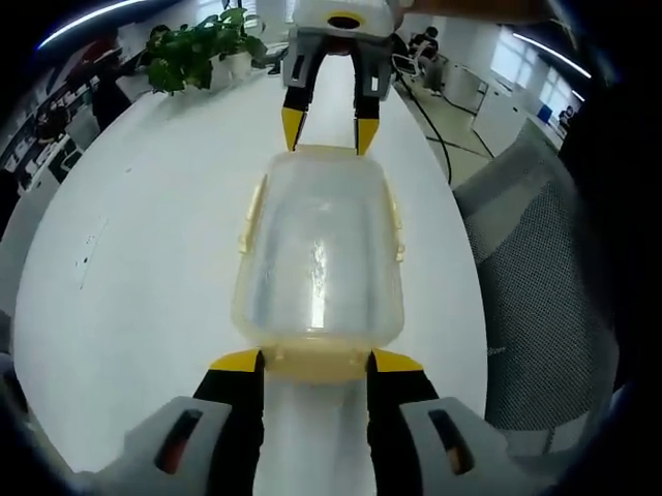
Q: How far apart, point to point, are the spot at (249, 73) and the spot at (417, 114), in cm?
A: Roughly 235.9 cm.
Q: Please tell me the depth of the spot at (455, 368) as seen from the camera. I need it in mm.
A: 173 mm, roughly.
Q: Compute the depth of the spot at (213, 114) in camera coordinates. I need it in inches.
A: Close to 15.3 in.
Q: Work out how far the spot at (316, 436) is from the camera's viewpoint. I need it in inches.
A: 5.5 in from the camera.
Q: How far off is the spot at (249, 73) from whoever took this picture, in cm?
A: The spot at (249, 73) sits about 48.3 cm away.
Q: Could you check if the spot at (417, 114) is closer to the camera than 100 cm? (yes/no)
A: No
